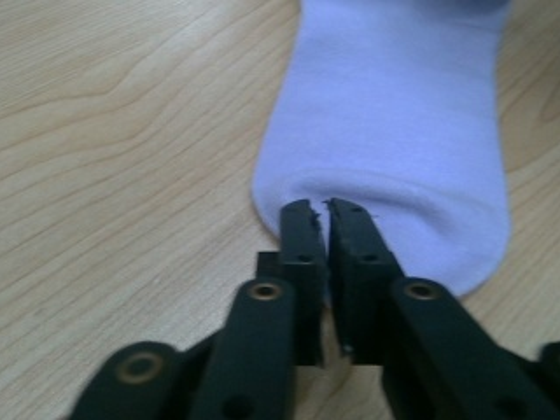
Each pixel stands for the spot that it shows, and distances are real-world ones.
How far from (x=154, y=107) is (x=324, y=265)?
9.5 centimetres

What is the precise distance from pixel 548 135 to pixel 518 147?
0.57 inches

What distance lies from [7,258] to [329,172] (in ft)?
0.31

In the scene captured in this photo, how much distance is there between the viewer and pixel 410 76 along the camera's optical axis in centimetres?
13.9

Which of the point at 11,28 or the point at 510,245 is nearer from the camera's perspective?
the point at 510,245

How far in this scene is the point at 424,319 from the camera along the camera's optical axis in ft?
0.20

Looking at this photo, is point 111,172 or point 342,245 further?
point 111,172

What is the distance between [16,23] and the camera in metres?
0.15

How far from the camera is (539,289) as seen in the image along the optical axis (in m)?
0.11

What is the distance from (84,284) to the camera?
0.10m

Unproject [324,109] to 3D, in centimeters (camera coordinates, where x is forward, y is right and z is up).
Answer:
(12.5, 1.5, 3.3)

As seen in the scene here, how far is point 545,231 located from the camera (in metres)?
0.12

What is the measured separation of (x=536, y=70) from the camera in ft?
0.51

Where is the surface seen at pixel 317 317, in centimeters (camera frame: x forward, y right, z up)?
(7.4, 0.7, -2.1)

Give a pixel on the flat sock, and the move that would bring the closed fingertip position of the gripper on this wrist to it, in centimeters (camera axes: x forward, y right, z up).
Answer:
(398, 112), offset (1.5, 2.9, 3.9)

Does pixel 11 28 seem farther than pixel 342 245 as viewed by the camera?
Yes

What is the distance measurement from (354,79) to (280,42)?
0.131ft

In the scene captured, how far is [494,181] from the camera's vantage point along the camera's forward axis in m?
0.13
